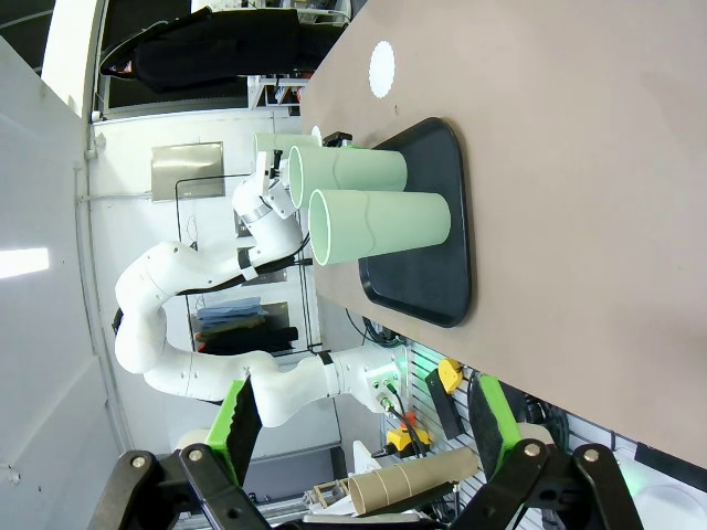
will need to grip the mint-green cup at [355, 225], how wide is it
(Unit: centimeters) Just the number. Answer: 7.2
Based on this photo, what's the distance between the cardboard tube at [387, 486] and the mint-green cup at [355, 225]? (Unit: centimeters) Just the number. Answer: 48.9
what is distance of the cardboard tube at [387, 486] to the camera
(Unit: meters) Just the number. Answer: 0.651
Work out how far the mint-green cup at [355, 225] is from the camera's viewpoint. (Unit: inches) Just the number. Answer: 16.7
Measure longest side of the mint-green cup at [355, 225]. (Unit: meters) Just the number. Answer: 0.172
